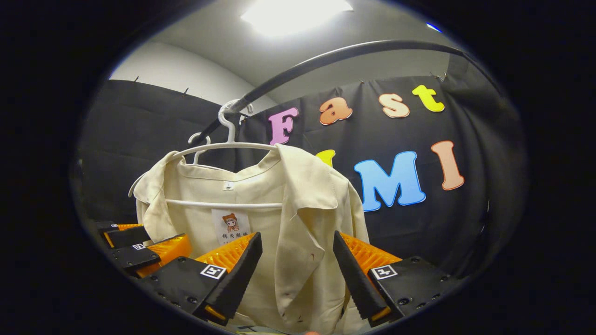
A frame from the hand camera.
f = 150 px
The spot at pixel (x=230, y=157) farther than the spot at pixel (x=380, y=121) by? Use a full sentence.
How much farther the spot at pixel (x=230, y=157) is than the spot at pixel (x=380, y=121) from the camera: 34.7 cm.
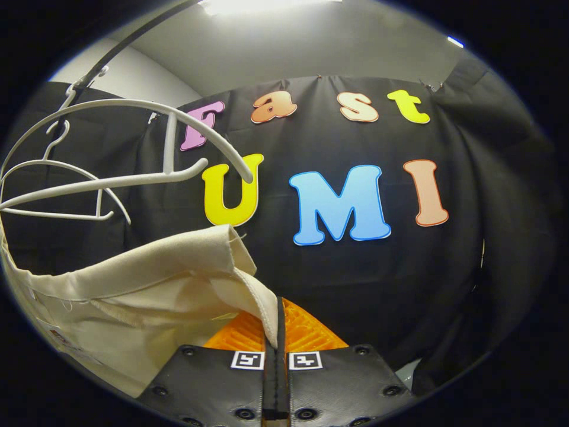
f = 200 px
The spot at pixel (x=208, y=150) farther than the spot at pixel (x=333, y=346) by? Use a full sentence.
How much farther the spot at pixel (x=208, y=150) is than the spot at pixel (x=333, y=346) from the camera: 67.8 cm.
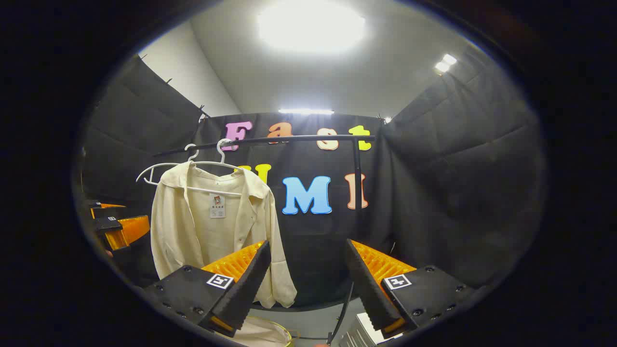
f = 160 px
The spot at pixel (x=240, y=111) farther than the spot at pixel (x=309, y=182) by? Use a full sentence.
How much farther the spot at pixel (x=240, y=111) is than the spot at pixel (x=309, y=182) from the camera: 145.5 cm.
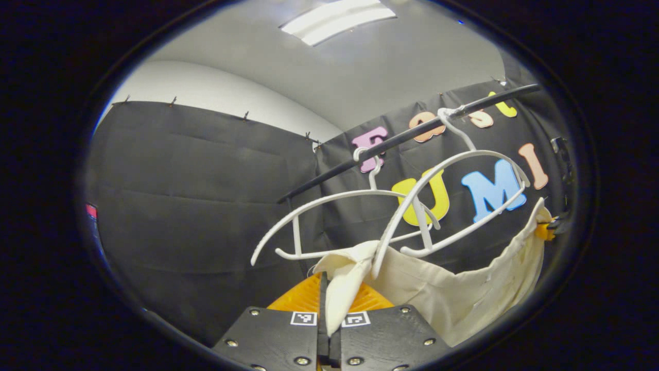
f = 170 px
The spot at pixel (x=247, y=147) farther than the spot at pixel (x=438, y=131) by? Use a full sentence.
How much farther the spot at pixel (x=247, y=147) is than the spot at pixel (x=438, y=131) from the camera: 17.4 cm.
